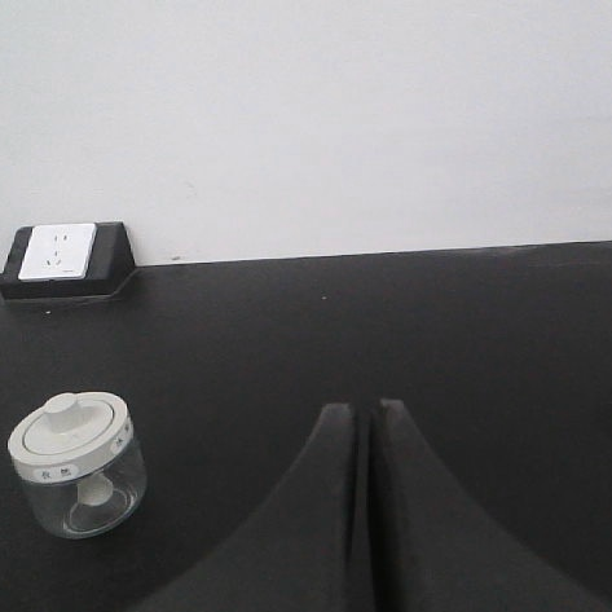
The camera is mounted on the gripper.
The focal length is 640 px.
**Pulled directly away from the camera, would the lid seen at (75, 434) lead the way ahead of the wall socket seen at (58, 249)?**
no

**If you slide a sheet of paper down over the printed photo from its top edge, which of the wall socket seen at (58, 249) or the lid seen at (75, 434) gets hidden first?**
the wall socket

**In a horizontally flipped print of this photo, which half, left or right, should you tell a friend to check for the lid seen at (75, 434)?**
right

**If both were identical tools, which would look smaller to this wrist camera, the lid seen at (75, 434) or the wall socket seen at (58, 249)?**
the wall socket

